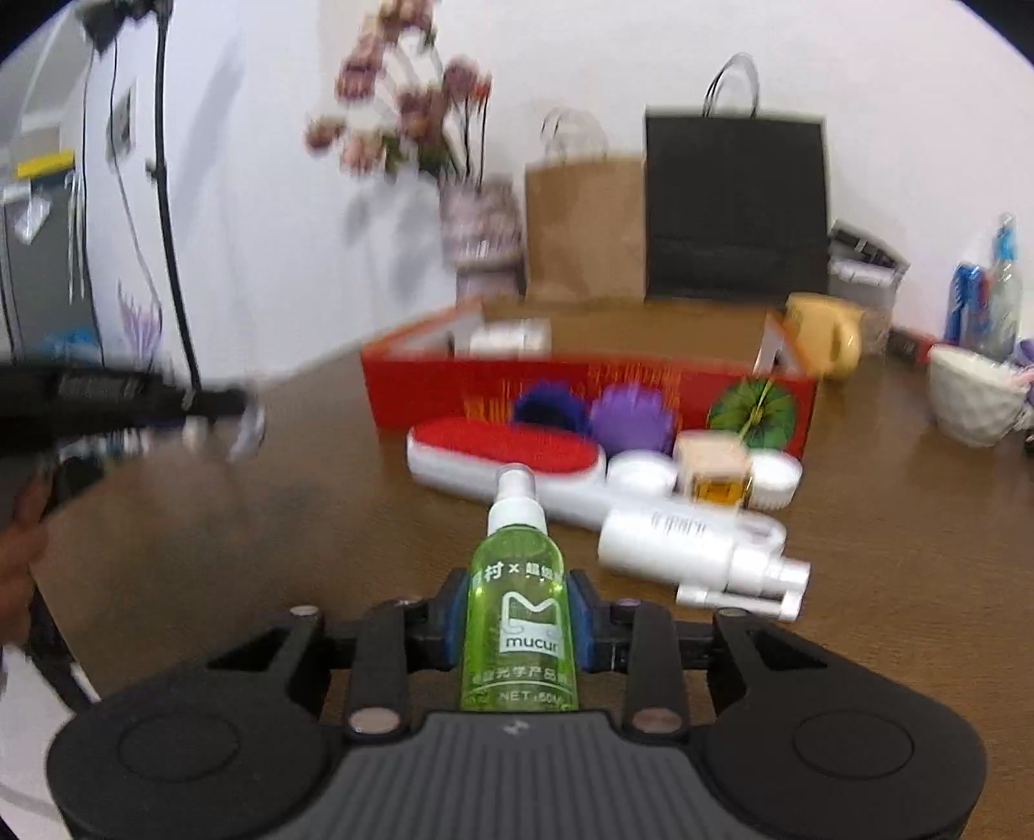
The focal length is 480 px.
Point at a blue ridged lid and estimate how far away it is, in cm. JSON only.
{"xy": [549, 400], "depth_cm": 29.6}
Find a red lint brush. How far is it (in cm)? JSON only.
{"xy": [507, 446], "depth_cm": 28.5}
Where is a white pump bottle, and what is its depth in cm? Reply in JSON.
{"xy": [685, 549], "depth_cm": 19.6}
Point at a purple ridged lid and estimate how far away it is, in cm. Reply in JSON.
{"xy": [630, 417], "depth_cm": 27.8}
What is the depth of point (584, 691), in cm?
16.2
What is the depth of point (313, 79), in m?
0.75
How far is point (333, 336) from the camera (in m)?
1.07
